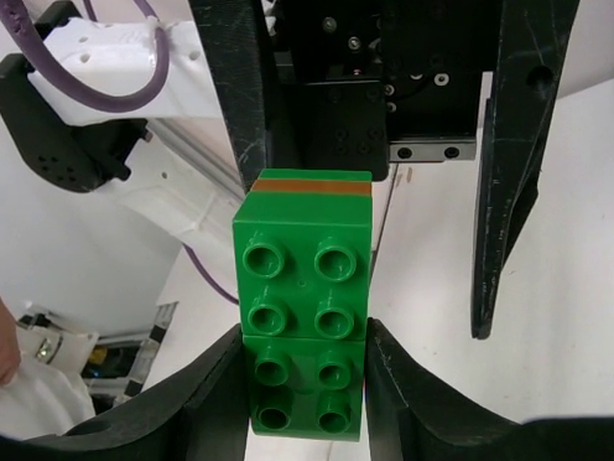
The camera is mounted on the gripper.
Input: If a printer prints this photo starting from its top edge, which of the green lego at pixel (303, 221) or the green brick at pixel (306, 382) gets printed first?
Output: the green lego
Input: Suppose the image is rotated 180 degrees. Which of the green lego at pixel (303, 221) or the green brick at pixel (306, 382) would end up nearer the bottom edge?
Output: the green lego
